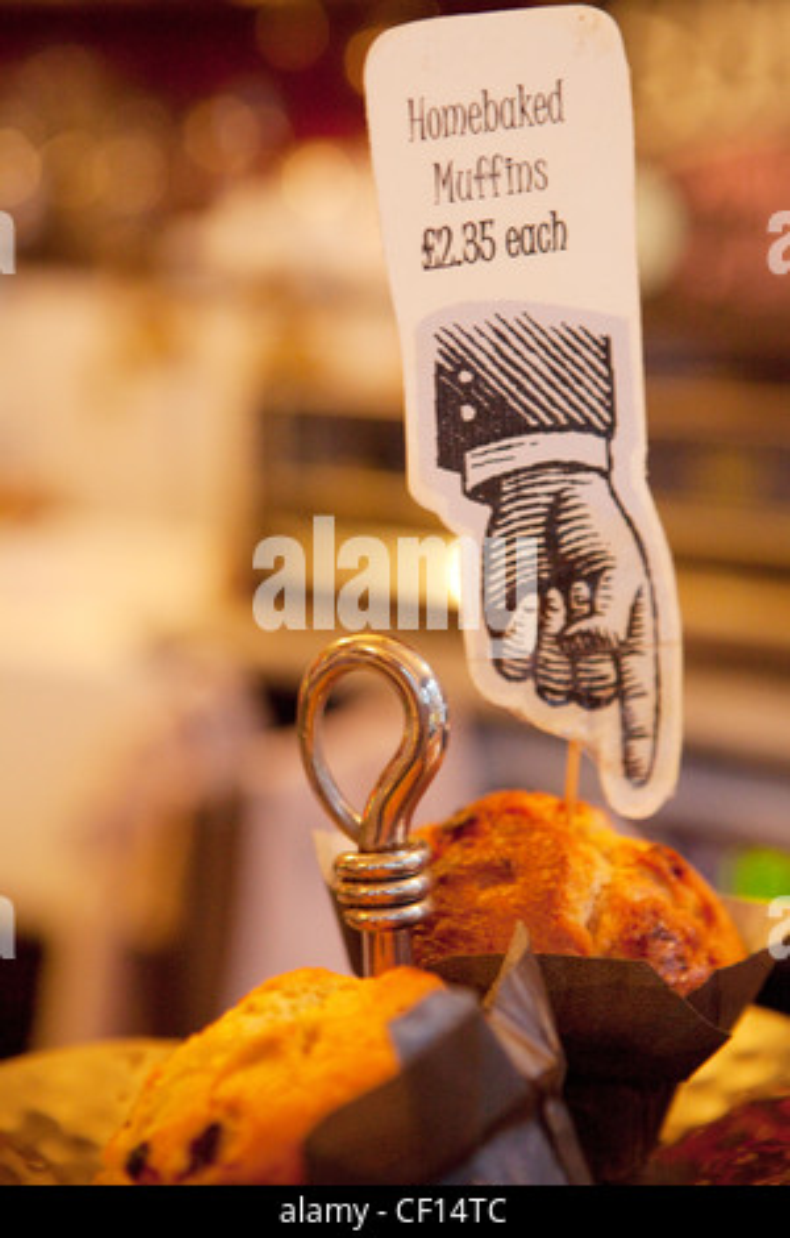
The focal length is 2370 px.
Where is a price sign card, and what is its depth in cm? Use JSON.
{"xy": [533, 370], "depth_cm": 55.6}
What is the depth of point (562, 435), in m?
0.562
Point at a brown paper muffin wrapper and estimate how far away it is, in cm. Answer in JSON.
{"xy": [625, 1033], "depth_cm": 53.9}
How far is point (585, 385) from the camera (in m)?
0.561
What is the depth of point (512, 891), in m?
0.559
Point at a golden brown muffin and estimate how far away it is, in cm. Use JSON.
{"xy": [264, 1081], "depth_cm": 48.5}
